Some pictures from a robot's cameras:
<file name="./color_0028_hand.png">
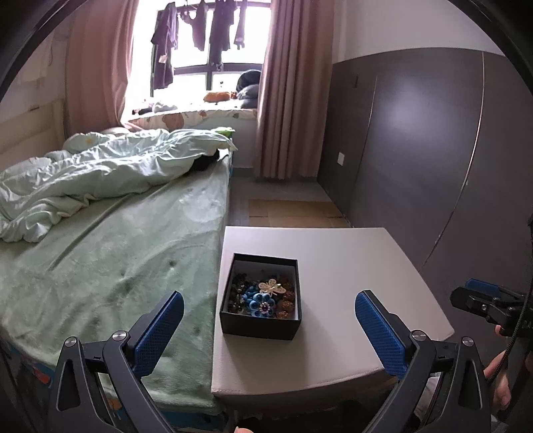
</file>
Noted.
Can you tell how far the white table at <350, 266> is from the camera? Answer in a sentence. It's about 39.7 cm away.
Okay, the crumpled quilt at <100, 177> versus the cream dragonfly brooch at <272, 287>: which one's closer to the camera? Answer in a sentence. The closer one is the cream dragonfly brooch.
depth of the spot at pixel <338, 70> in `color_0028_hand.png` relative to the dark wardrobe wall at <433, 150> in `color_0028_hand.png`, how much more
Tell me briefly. Roughly 62.9 cm farther from the camera.
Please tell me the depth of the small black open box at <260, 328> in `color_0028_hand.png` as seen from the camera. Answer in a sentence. The depth is 24.7 cm.
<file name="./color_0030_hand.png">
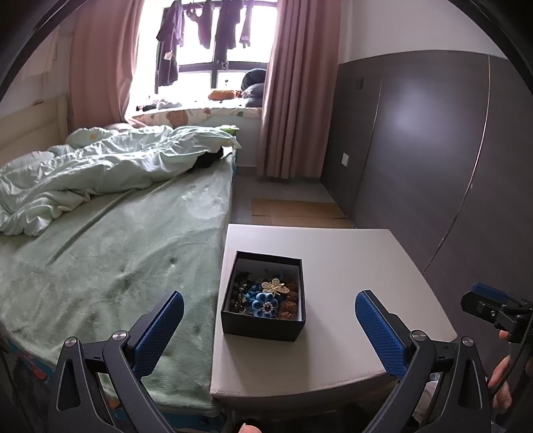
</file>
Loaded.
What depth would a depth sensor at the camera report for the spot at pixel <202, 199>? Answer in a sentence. The spot at pixel <202, 199> sits about 56.4 cm away.
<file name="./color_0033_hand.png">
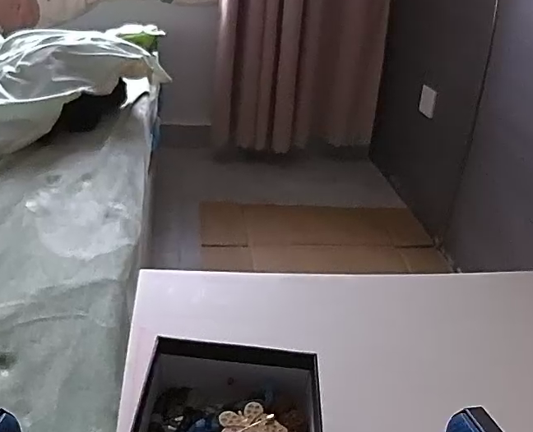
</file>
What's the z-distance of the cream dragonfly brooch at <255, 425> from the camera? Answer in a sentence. I'd estimate 27.9 cm.
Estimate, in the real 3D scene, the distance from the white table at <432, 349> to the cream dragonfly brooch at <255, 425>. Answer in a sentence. The distance is about 19.6 cm.
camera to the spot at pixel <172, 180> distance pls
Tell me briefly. About 165.7 cm.
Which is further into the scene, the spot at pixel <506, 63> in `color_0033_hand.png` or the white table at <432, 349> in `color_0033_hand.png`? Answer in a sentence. The spot at pixel <506, 63> in `color_0033_hand.png` sits farther back.
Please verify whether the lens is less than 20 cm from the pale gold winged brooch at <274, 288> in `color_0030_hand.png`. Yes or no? No.
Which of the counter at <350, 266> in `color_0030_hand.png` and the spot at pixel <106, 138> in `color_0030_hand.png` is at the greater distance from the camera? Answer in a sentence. I'd go with the spot at pixel <106, 138> in `color_0030_hand.png`.
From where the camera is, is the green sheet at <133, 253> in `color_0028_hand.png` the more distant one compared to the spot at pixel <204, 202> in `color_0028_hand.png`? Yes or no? No.
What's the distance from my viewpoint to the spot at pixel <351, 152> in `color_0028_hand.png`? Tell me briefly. Around 124.4 cm.
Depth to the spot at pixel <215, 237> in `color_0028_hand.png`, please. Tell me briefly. About 45.4 cm from the camera.
